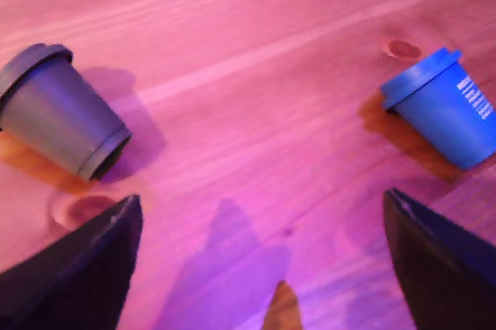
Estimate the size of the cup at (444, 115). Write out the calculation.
Physical size ~ 4.5 cm
Edge pixels: (413, 65), (475, 165)
Size in pixels = sqrt((475 - 413)**2 + (165 - 65)**2) = 118 px
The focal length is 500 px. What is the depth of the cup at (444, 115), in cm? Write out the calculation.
Depth = focal length * physical size / size in pixels = 500 * 4.5 / 118 = 19.1 cm
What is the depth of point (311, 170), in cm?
19.5
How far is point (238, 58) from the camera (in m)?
0.219
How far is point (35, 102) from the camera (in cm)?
15.7
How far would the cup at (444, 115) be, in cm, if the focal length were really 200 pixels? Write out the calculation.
Depth = focal length * physical size / size in pixels = 200 * 4.5 / 118 = 7.6 cm
